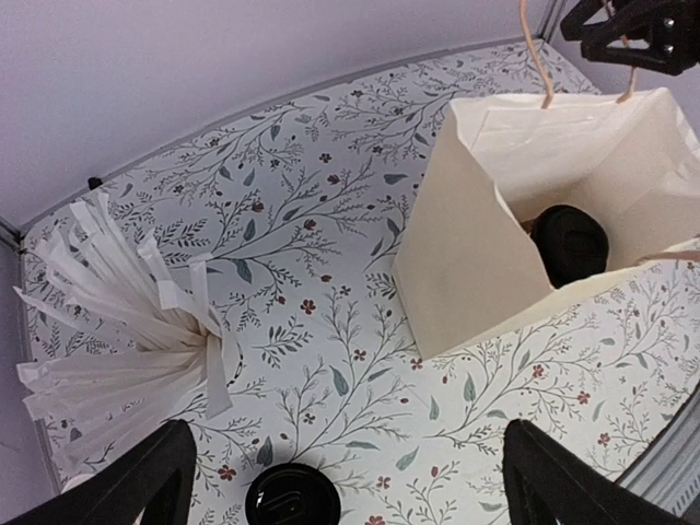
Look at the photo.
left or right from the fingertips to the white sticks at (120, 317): left
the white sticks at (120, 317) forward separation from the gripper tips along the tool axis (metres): 0.14
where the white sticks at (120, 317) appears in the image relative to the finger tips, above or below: above
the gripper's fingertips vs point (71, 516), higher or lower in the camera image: higher
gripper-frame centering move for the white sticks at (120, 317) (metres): left by 0.17, down by 0.06
